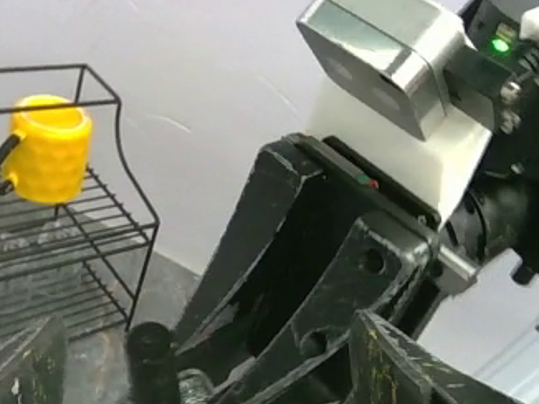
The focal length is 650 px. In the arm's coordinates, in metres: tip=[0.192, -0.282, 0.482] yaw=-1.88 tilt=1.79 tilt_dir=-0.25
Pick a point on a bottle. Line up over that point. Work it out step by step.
Bottle: at (154, 378)
Where the gripper would land: below the picture
Error right in the picture ≈ -0.005 m
Error up in the picture ≈ 0.019 m
Picture right, in the arm's axes = (cos(yaw), sin(yaw)) = (cos(-1.88), sin(-1.88)) = (-0.304, -0.953)
Picture up, in the arm's axes = (-sin(yaw), cos(yaw)) = (0.953, -0.304)
Move = error right × picture right + error up × picture up = -0.005 × (-0.304, -0.953) + 0.019 × (0.953, -0.304) = (0.020, -0.001) m
Goal = tip + move = (0.192, -0.282) + (0.020, -0.001) = (0.212, -0.283) m
Distance to move = √(0.020² + (-0.001)²) = 0.02002 m
Lined up already (within 0.02 m)? 0.02002 ≥ 0.02, so no
